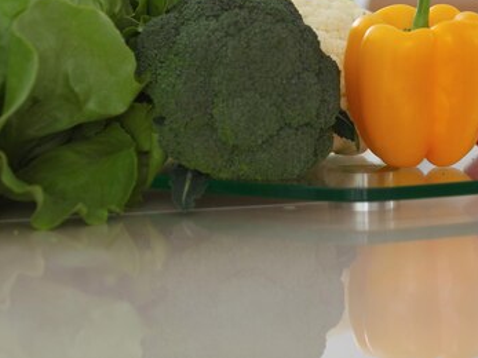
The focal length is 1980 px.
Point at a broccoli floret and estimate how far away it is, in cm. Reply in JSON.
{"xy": [239, 86], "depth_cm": 112.0}
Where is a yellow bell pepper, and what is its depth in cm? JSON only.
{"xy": [419, 79], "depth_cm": 119.1}
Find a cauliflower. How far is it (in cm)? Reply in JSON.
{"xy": [329, 28], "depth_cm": 125.6}
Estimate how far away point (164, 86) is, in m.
1.127
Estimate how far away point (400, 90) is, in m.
1.189
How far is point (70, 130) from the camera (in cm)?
114.7
